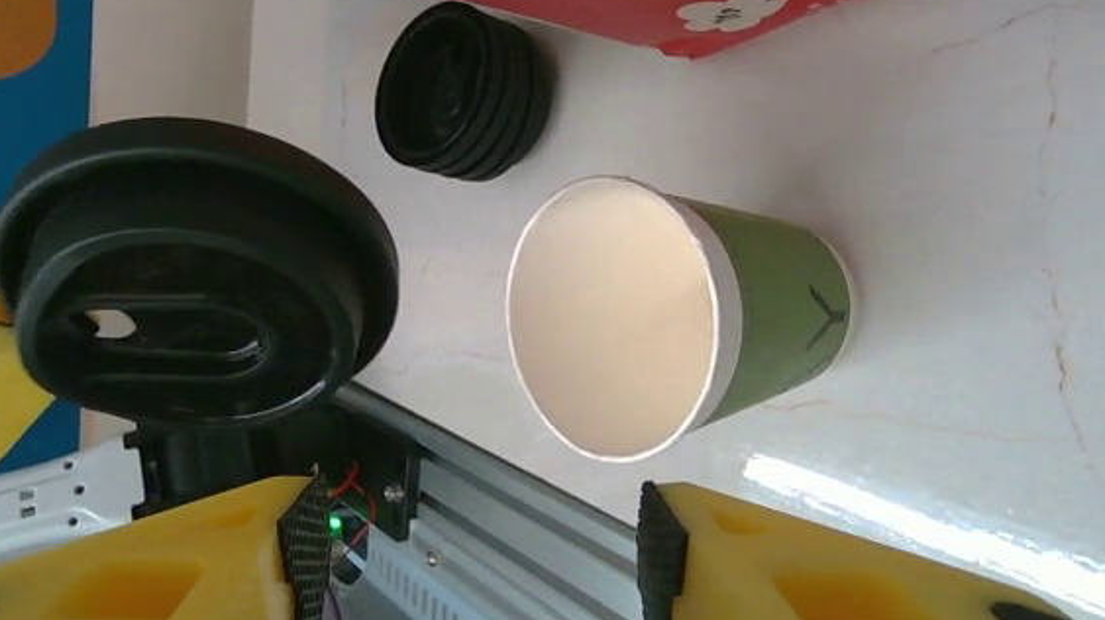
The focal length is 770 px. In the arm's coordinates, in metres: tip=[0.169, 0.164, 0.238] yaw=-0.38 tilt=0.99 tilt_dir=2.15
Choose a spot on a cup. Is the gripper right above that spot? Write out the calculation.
Cup: at (752, 312)
Where the gripper would land: (1061, 366)
Offset right in the picture ~ -0.052 m
Offset up in the picture ~ 0.017 m
Picture right, in the arm's axes = (cos(yaw), sin(yaw)) = (cos(-0.38), sin(-0.38)) = (0.929, -0.371)
Picture up, in the arm's axes = (-sin(yaw), cos(yaw)) = (0.371, 0.929)
Move = offset right * picture right + offset up * picture up = -0.052 * (0.929, -0.371) + 0.017 * (0.371, 0.929) = (-0.042, 0.035) m
Goal = tip + move = (0.169, 0.164) + (-0.042, 0.035) = (0.127, 0.199) m
Distance to move = sqrt((-0.042)**2 + 0.035**2) = 0.055 m
Lined up (within 0.02 m)? 0.055 >= 0.02, so no
